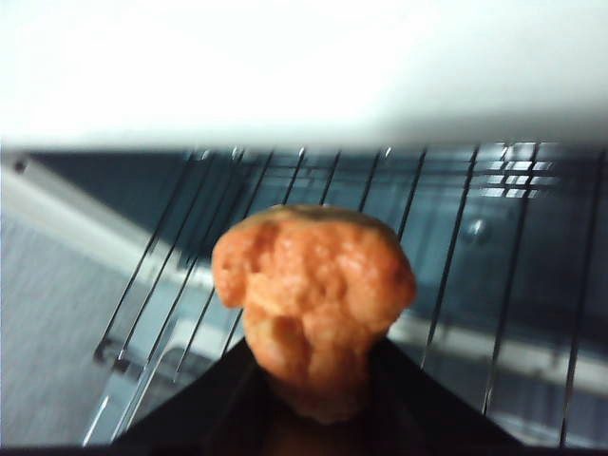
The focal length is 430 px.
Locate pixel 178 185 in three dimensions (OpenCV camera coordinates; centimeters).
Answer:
(-9.0, -2.8, 28.9)

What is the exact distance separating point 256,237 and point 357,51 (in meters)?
0.046

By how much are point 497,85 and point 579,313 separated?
0.582ft

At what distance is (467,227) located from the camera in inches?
9.21

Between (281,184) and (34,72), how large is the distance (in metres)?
0.203

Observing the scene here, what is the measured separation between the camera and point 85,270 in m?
0.424

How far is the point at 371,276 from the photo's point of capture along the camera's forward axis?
87 millimetres

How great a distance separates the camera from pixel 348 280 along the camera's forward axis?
8.8 cm

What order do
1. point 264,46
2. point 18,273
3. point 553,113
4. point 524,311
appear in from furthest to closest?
1. point 18,273
2. point 524,311
3. point 264,46
4. point 553,113

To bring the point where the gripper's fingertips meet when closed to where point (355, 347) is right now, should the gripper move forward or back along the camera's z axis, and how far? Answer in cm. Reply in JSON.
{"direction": "back", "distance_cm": 3.4}

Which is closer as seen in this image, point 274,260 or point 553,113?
point 553,113

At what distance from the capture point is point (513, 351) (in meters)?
0.194

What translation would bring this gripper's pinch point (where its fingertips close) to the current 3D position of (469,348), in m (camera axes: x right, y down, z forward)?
(0.073, 0.027, 0.078)

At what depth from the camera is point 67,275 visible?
434 millimetres

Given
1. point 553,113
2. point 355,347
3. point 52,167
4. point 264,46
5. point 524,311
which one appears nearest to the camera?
point 553,113

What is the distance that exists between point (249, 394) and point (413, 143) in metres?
0.062

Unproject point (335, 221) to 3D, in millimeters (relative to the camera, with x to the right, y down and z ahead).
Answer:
(5, -1, 95)

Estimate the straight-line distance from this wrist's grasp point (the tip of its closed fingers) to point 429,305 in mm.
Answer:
114

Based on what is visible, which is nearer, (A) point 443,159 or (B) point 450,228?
(B) point 450,228

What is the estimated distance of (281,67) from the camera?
0.223ft

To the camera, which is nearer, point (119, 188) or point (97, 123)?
point (97, 123)

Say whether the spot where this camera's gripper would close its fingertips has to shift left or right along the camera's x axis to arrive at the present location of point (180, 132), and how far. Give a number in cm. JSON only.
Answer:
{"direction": "left", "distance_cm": 2.6}

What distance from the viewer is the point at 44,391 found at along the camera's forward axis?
365 millimetres

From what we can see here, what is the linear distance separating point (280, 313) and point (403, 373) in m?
0.028

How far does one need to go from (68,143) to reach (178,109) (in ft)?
0.132

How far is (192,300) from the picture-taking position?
0.298m

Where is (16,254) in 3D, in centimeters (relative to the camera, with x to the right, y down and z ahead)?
(-35.0, 3.3, 51.0)
